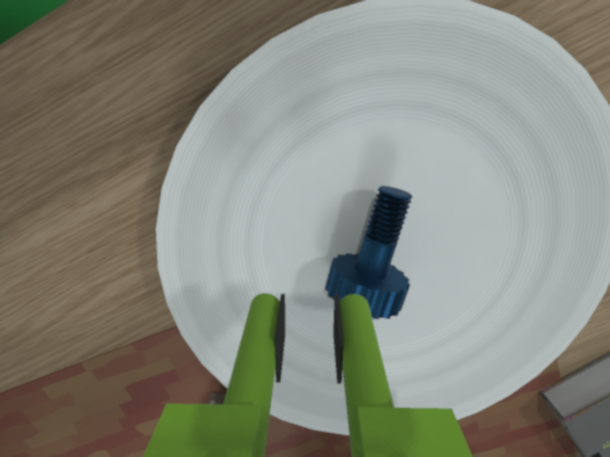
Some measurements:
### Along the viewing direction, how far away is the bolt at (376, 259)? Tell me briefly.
The estimated depth of the bolt at (376, 259) from the camera is 17.8 centimeters.

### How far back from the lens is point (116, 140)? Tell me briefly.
The range from the camera to point (116, 140) is 18.5 centimeters.

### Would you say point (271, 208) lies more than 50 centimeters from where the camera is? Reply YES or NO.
NO

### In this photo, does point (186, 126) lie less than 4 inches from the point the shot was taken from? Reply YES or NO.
NO

